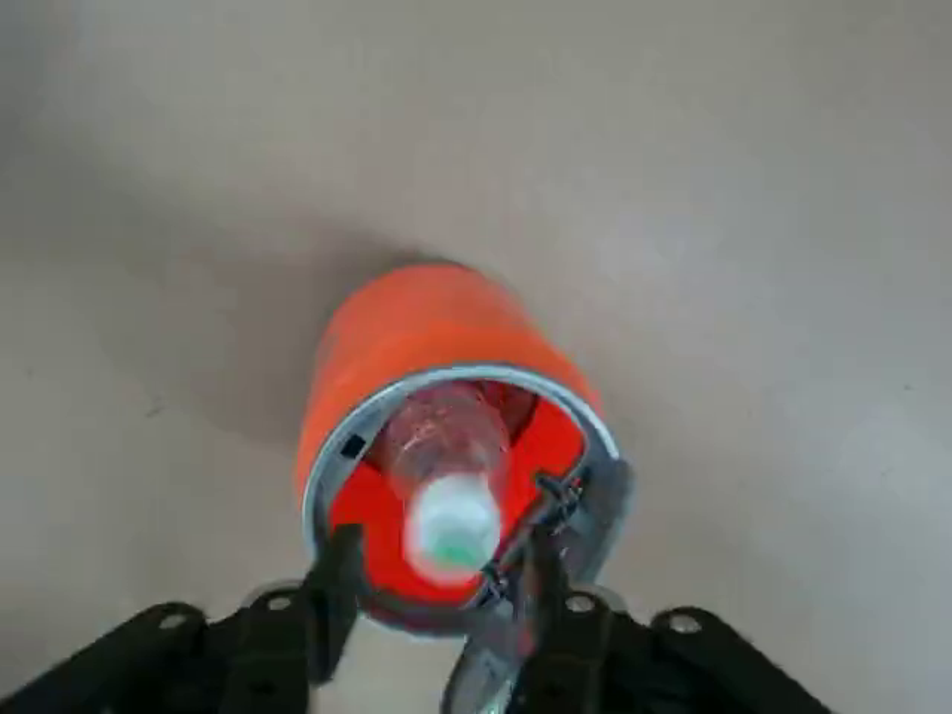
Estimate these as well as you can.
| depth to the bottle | 25 cm |
